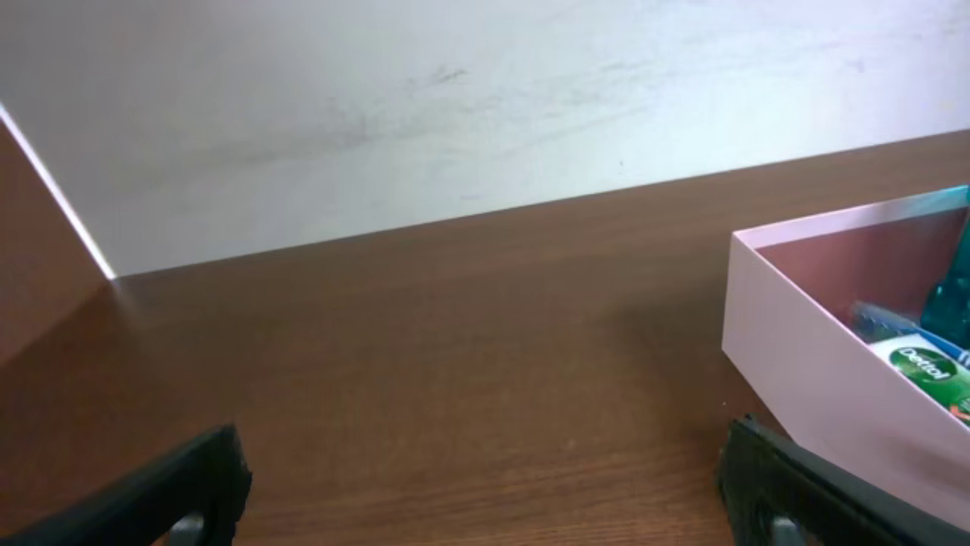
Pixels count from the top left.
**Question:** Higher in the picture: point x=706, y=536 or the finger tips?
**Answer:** The finger tips.

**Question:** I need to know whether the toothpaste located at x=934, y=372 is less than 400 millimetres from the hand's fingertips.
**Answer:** Yes.

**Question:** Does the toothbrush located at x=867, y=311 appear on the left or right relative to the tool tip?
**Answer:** Right.

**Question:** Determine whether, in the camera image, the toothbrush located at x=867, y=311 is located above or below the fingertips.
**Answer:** Above.

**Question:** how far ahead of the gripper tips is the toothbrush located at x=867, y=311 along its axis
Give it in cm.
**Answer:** 21 centimetres.

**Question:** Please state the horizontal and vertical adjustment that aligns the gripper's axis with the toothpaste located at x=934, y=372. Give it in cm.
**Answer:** Right by 24 centimetres, down by 9 centimetres.

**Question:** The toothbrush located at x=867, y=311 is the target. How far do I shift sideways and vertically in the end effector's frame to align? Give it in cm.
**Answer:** Right by 25 centimetres, down by 9 centimetres.

